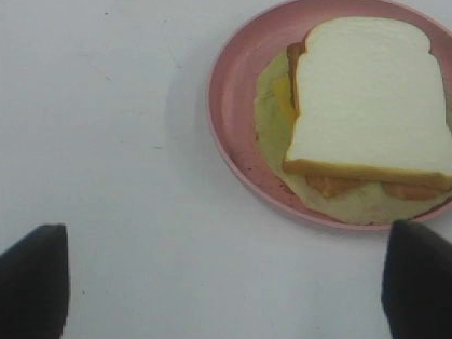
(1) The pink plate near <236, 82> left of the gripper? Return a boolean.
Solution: False
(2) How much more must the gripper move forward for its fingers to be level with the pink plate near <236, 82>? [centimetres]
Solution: Approximately 31.7 centimetres
